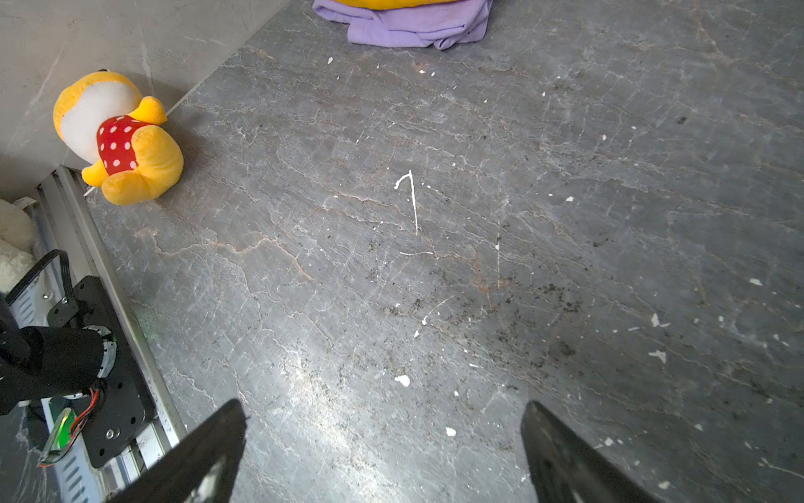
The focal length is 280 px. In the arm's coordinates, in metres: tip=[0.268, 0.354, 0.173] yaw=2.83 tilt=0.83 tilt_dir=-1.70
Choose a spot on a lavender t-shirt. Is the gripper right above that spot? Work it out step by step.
Lavender t-shirt: at (413, 26)
Where the gripper would land: (426, 381)
Gap right in the picture ≈ 0.000 m
Gap up in the picture ≈ 0.356 m
Picture right, in the arm's axes = (cos(yaw), sin(yaw)) = (cos(2.83), sin(2.83)) = (-0.952, 0.307)
Picture up, in the arm's axes = (-sin(yaw), cos(yaw)) = (-0.307, -0.952)
Move = gap right × picture right + gap up × picture up = 0.000 × (-0.952, 0.307) + 0.356 × (-0.307, -0.952) = (-0.109, -0.339) m
Goal = tip + move = (0.268, 0.354) + (-0.109, -0.339) = (0.159, 0.015) m
Distance to move = √((-0.109)² + (-0.339)²) = 0.356 m
Lined up (within 0.02 m)? 0.356 ≥ 0.02, so no
